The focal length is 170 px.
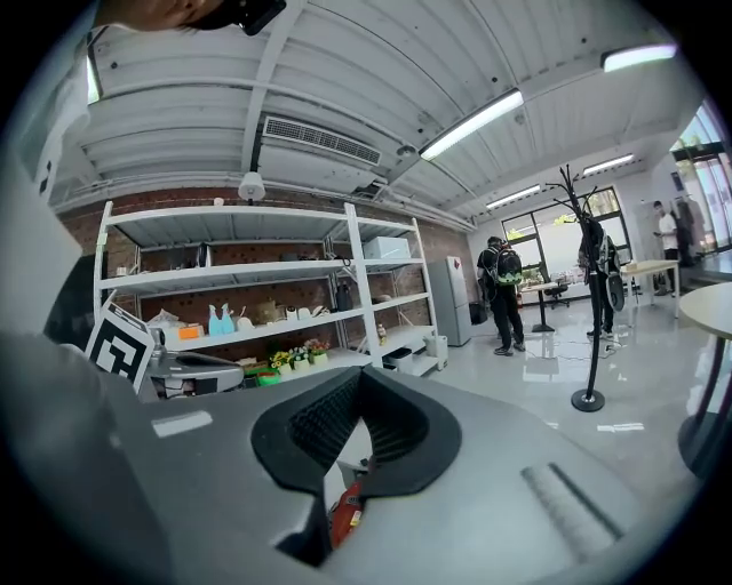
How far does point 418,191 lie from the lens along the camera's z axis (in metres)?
2.843

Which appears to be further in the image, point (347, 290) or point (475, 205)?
point (475, 205)

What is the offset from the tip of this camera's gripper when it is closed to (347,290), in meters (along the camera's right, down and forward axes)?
(-0.134, -0.040, 1.236)

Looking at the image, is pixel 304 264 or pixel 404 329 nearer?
pixel 304 264

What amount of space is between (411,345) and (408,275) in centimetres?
109.6

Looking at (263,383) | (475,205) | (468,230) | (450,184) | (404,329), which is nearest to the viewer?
(263,383)

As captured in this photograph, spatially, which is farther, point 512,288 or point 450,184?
point 450,184

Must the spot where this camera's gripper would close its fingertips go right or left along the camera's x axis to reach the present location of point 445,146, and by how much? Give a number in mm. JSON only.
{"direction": "right", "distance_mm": 792}

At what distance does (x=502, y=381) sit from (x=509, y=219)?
450.5cm

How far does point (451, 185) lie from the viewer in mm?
2716

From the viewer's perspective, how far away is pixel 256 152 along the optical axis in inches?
50.05

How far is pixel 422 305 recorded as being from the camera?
2852 mm

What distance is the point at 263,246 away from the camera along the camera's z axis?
154.8 centimetres

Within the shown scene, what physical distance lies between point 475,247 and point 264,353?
5.462 meters

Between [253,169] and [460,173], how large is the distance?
117.61 inches

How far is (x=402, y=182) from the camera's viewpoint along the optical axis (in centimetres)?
251.9

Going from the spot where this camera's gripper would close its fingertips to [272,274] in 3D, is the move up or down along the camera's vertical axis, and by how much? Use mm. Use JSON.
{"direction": "up", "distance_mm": 162}

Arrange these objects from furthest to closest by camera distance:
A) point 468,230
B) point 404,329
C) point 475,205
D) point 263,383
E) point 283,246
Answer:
point 468,230 > point 475,205 > point 404,329 > point 283,246 > point 263,383

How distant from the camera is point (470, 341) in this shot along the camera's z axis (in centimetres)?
258.5

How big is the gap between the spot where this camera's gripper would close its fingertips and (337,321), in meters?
1.772

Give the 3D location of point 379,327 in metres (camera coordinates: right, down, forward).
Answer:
(0.129, 0.356, 1.587)

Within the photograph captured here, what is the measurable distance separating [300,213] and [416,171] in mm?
2076

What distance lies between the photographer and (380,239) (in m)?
1.660

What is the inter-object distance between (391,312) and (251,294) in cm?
171.6

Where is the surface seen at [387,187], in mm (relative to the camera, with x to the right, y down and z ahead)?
(294, -1362, 2132)

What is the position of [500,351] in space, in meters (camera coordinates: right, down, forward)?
(1.738, 0.802, 1.836)

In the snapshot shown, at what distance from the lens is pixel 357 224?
146.6 cm
